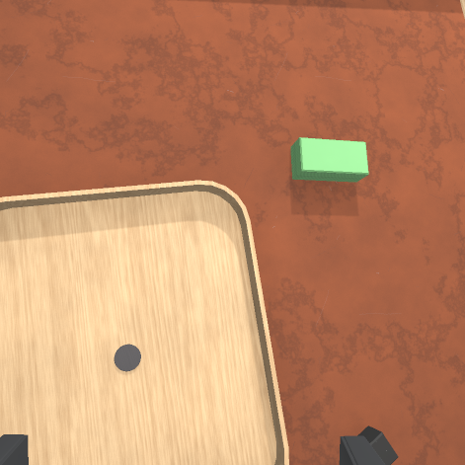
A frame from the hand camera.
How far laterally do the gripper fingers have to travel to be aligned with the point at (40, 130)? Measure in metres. Left: 0.161 metres
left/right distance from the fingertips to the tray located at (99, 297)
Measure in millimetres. Left: 103 millimetres
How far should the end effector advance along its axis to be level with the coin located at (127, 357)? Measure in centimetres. 24.3 centimetres
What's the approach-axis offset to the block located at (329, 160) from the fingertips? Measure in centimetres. 30.7 centimetres
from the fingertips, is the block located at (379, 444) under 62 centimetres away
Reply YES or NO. YES
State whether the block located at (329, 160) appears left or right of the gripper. Right
